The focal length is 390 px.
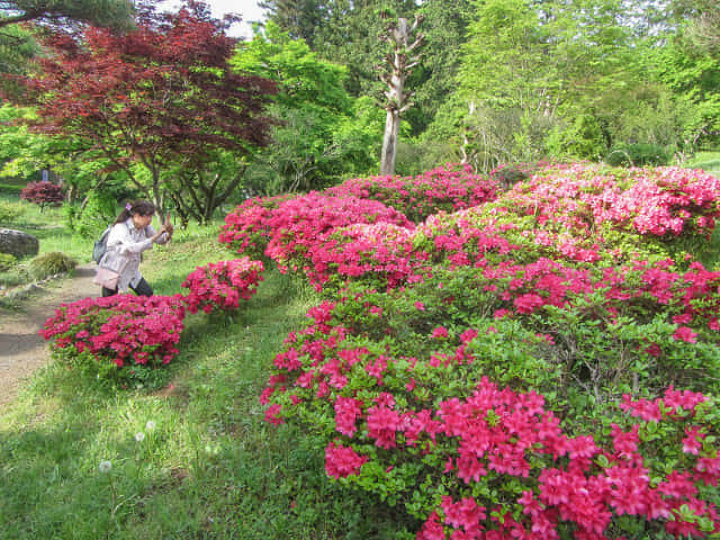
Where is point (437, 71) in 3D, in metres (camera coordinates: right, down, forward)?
(5.00, -12.88, 25.16)

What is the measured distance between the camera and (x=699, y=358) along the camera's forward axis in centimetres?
172

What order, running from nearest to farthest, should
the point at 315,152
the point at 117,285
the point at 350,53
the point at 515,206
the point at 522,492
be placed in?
the point at 522,492 < the point at 117,285 < the point at 515,206 < the point at 315,152 < the point at 350,53

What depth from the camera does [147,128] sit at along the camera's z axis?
6.91m

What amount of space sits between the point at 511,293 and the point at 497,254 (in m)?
0.96

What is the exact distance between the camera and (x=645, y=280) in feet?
8.25

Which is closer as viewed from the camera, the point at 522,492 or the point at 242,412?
the point at 522,492

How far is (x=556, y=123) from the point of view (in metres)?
12.6

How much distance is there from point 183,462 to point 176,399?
778 millimetres

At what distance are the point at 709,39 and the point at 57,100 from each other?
71.9 ft

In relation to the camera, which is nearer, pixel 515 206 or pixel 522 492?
pixel 522 492

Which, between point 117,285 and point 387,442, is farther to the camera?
point 117,285

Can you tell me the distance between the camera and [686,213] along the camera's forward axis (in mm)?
4398

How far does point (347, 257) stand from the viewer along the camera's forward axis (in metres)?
3.66

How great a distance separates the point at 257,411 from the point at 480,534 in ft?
5.95

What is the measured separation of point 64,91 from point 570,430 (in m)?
8.60

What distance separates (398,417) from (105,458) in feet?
6.46

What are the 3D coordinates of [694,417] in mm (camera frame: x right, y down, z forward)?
(1126, 498, 1306)

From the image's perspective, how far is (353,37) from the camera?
86.5 ft

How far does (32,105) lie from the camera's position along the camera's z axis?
22.2 feet

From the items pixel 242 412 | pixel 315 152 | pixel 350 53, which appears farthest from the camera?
pixel 350 53

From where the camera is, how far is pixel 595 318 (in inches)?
95.9

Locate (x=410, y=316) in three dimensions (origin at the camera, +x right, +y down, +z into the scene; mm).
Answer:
(327, 305, 2531)
